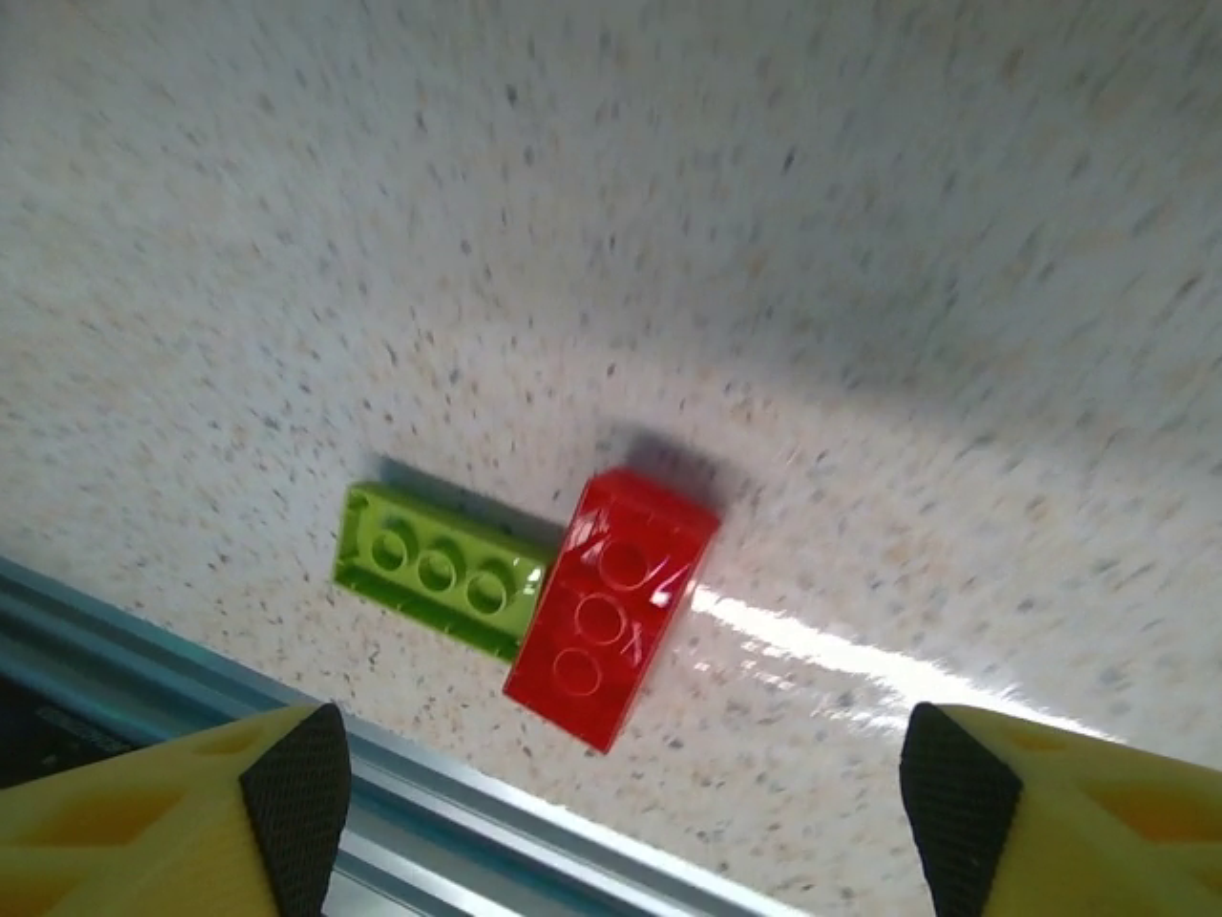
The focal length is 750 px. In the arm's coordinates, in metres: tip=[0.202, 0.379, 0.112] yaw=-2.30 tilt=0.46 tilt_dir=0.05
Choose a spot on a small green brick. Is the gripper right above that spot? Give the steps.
Small green brick: at (447, 572)
Where the gripper would land: (757, 549)
Offset right in the image ~ -0.086 m
Offset up in the image ~ -0.011 m
Image right, in the arm's axes = (cos(yaw), sin(yaw)) = (cos(-2.30), sin(-2.30)) = (-0.666, -0.746)
Image up, in the arm's axes = (-sin(yaw), cos(yaw)) = (0.746, -0.666)
Move = offset right * image right + offset up * image up = -0.086 * (-0.666, -0.746) + (-0.011) * (0.746, -0.666) = (0.049, 0.071) m
Target = tip + move = (0.202, 0.379) + (0.049, 0.071) = (0.251, 0.450) m
Length of the move = sqrt(0.049**2 + 0.071**2) = 0.086 m
Lined up (within 0.02 m)? 0.086 >= 0.02, so no
